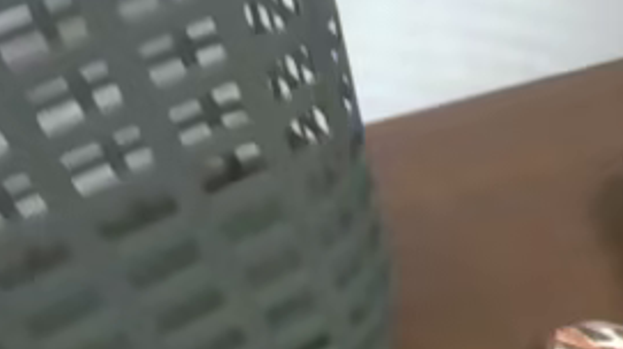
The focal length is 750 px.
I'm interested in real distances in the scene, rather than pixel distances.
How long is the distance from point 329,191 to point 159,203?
6.6 cm

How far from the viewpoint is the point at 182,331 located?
291 millimetres

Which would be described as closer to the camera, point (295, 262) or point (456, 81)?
point (295, 262)

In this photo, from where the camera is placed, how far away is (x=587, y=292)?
359mm

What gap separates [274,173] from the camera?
27.7 centimetres

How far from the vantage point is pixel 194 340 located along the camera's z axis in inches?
11.62

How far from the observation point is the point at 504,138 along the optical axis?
530 mm

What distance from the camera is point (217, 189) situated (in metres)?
0.27

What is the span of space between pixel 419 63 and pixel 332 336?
339 millimetres

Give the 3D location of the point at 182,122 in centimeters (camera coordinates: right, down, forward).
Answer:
(-4.2, -1.7, 25.5)

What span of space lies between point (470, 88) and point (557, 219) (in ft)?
0.71

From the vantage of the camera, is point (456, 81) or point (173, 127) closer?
point (173, 127)

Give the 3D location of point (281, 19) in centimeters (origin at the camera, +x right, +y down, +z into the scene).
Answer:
(-0.9, -5.3, 25.8)

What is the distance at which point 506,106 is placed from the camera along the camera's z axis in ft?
1.89

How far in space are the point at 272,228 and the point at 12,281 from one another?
0.295 ft

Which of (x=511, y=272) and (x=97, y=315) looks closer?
(x=97, y=315)

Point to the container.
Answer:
(14, 168)

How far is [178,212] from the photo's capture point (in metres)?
0.27
